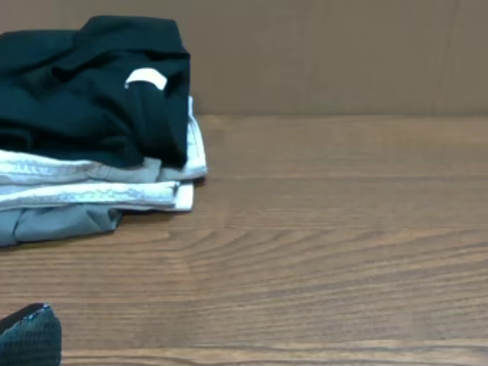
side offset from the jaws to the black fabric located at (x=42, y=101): Left 21 centimeters
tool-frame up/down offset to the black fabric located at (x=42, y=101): Down 5 centimeters
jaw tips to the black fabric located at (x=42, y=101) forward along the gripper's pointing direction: 32 centimeters
